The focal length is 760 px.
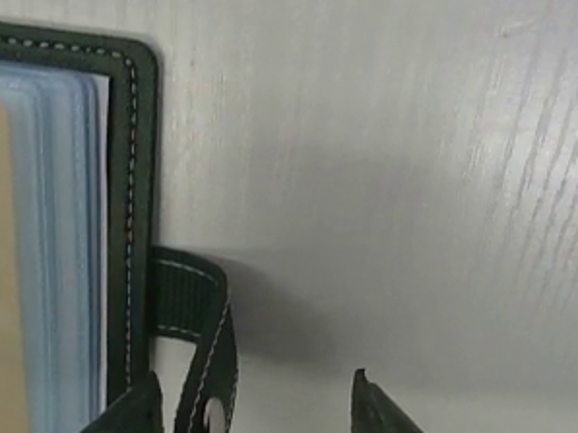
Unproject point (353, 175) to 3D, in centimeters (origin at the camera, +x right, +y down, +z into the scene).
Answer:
(1.2, -0.8, 14.8)

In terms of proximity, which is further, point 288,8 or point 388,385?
point 388,385

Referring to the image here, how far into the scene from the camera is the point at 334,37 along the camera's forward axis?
139mm

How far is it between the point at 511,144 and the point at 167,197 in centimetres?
6.7

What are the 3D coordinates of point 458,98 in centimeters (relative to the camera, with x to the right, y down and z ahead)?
(3.1, -2.1, 14.1)

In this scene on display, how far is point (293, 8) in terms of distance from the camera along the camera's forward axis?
0.451ft

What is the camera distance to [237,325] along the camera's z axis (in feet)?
0.54

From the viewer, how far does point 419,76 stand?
0.458 feet

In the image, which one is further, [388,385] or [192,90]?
[388,385]

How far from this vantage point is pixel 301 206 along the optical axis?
151 mm

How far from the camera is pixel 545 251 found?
0.15 metres

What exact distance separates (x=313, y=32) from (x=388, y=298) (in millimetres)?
55

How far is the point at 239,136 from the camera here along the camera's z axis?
14.7cm

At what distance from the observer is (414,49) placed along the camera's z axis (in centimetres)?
13.8

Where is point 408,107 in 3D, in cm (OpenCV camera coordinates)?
(2.2, -2.0, 14.2)

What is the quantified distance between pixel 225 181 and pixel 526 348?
72 mm

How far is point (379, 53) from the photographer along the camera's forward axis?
0.14m

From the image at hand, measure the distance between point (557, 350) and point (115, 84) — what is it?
0.10m

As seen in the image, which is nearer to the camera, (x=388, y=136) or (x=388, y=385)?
(x=388, y=136)

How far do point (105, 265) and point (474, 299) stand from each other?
7.6cm
